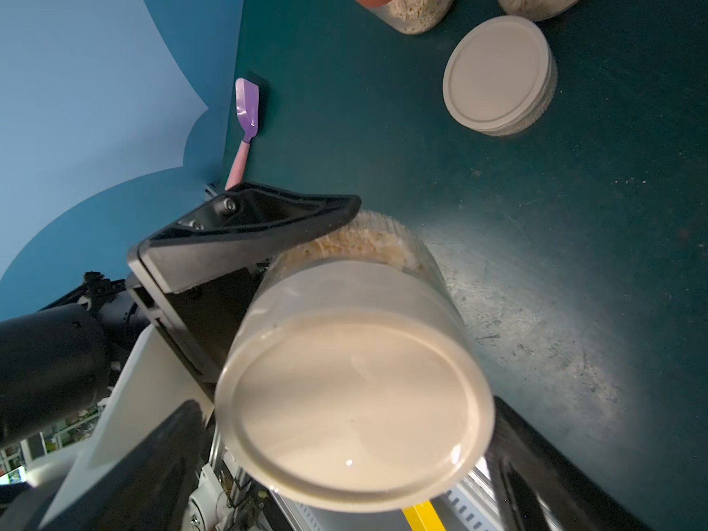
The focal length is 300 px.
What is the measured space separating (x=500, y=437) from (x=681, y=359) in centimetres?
30.4

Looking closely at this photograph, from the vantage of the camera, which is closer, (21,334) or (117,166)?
(21,334)

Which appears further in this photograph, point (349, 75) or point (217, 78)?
point (217, 78)

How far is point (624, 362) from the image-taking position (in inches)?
11.89

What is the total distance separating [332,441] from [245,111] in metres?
0.566

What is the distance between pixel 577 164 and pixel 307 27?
397 mm

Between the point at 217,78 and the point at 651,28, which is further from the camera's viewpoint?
the point at 217,78

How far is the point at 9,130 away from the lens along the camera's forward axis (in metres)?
0.409

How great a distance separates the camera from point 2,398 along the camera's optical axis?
0.130m

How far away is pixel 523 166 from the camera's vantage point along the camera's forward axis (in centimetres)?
31.1

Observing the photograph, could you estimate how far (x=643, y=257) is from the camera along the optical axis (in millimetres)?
276

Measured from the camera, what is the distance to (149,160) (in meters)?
0.570

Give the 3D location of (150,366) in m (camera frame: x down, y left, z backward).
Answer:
(0.037, 0.080, -0.114)

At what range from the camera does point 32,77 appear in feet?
1.287

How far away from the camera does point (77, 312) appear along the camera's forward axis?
0.545ft

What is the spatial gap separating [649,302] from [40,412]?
1.441 feet

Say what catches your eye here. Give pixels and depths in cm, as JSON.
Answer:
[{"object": "beige lid", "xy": [355, 409], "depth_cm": 8.9}]

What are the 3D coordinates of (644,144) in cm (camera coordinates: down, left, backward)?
(-9.4, -24.0, -25.8)
